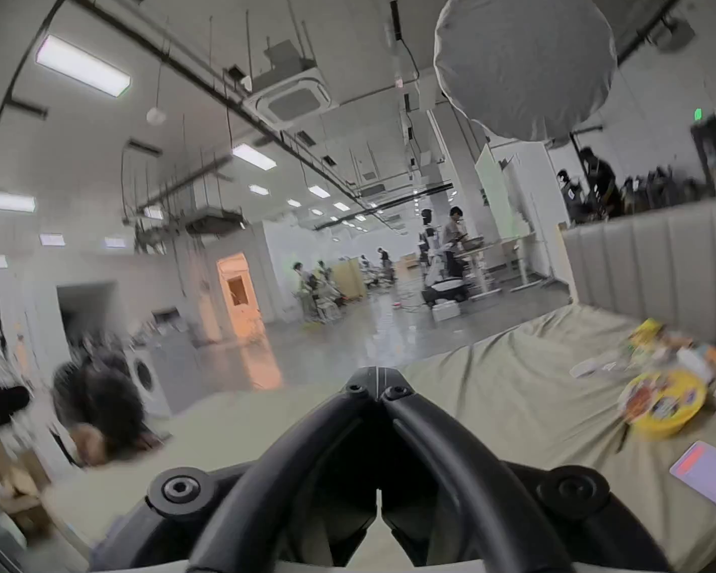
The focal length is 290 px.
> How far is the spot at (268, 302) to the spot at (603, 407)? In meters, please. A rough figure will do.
Somewhere around 7.45 m.
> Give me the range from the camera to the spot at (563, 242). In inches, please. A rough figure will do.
Close to 39 in.
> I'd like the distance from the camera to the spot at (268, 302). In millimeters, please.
The camera is 7301 mm from the spot at (268, 302).
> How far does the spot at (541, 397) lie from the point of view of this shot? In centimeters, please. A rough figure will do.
58 cm.
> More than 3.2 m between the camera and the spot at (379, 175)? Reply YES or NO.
YES
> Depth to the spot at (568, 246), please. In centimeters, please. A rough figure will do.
Approximately 95 cm.
